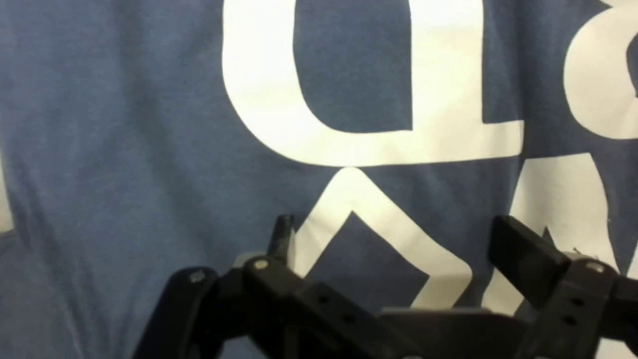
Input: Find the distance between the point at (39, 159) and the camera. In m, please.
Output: 0.170 m
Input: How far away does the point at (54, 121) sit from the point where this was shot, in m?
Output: 0.167 m
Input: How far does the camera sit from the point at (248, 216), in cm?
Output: 16.6 cm
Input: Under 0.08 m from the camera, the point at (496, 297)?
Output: no
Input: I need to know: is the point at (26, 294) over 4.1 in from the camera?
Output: yes
